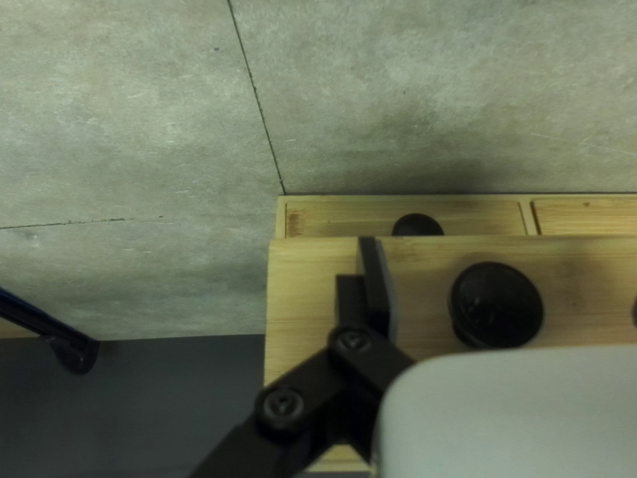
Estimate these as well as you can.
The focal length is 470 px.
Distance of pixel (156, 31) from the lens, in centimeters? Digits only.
20.5
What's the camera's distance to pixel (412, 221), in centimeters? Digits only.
28.1
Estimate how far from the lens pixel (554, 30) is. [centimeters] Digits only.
20.9
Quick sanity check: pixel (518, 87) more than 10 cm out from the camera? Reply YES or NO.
YES.
